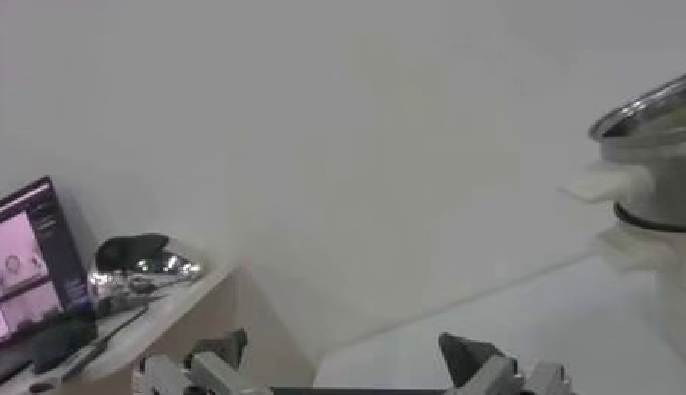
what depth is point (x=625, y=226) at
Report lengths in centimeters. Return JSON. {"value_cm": 41.4}
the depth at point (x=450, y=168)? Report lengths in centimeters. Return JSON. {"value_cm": 74.9}
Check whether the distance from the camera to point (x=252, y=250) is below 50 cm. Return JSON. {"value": false}
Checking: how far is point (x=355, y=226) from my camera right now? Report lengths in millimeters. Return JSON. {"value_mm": 787}
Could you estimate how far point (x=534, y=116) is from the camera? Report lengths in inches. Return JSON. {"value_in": 28.3}
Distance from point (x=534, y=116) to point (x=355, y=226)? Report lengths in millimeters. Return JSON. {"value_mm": 303}
